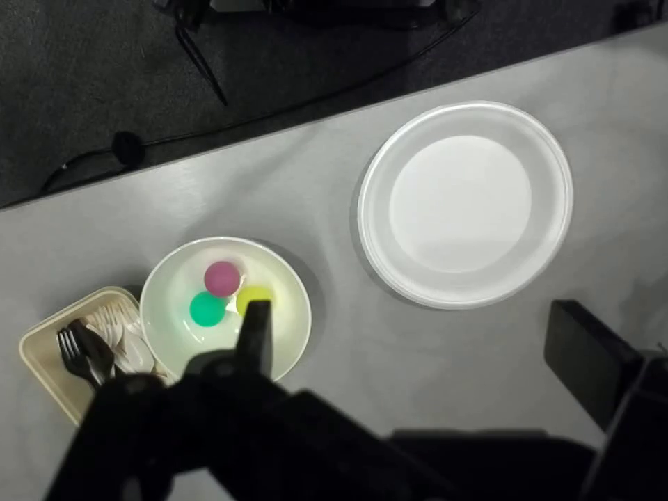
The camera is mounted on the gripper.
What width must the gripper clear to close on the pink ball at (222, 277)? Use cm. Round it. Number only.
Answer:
4
